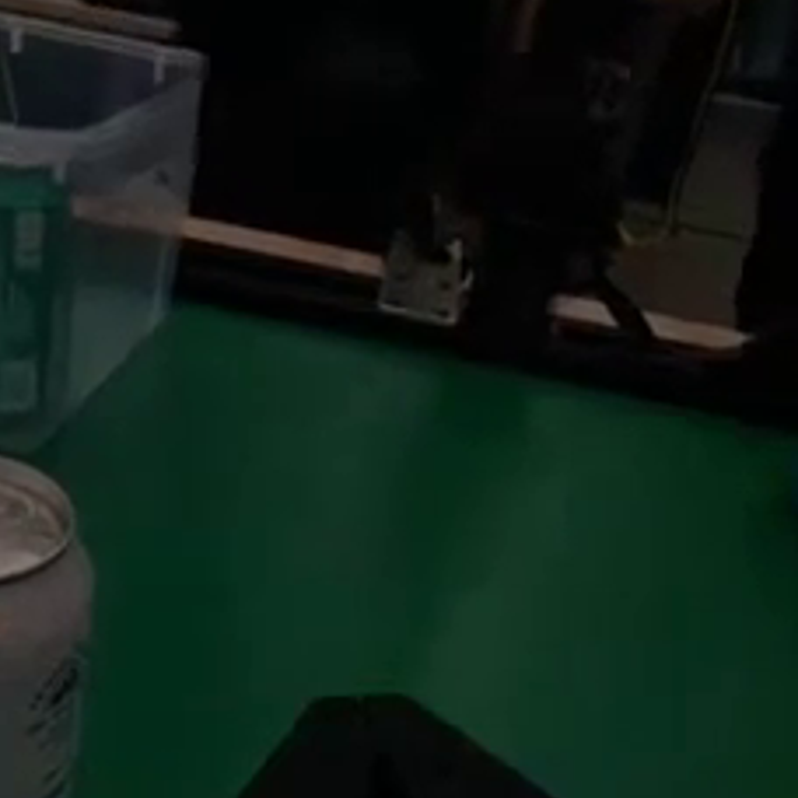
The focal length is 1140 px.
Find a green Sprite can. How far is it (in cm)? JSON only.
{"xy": [1, 197], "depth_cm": 47.2}
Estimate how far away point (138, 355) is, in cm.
63.5
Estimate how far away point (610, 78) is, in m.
0.626
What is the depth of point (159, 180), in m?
0.573
